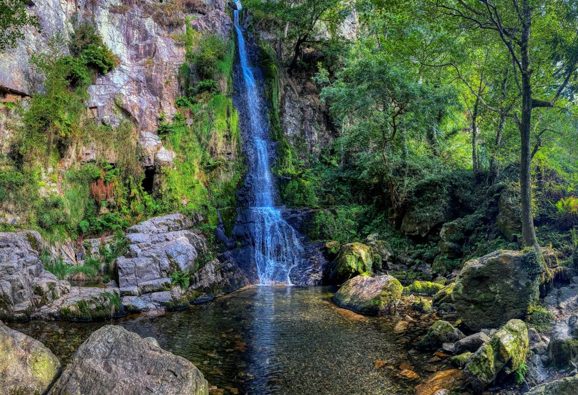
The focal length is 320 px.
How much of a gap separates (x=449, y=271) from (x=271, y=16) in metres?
22.0

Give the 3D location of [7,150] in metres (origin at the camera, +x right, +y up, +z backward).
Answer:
(-10.19, 1.70, -11.65)

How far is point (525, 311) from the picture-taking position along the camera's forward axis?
6406 millimetres

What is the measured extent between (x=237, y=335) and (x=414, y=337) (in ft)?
13.0

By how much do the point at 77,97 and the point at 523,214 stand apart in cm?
1763

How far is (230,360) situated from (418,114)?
12226 mm

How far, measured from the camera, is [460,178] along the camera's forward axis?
14570mm

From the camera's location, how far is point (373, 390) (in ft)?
16.7

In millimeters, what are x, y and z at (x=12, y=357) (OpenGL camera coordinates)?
(-3708, -2148, -4324)

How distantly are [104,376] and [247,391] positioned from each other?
2.13 m

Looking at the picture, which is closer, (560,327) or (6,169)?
(560,327)

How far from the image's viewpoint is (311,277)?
522 inches

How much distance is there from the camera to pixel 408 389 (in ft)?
16.7

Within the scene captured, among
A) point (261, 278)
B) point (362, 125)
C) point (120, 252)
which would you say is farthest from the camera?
point (362, 125)

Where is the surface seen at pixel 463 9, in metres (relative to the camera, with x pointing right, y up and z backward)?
(5.76, 6.19, -10.63)

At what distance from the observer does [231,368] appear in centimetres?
589

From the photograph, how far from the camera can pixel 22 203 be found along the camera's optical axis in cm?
1105

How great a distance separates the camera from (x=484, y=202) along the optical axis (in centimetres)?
1285

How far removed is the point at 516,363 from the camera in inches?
191

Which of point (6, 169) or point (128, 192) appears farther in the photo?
point (128, 192)

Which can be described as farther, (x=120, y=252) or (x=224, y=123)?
(x=224, y=123)

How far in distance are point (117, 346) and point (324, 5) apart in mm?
22571

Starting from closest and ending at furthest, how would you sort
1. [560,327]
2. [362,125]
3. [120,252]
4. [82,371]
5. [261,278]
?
[82,371], [560,327], [120,252], [261,278], [362,125]
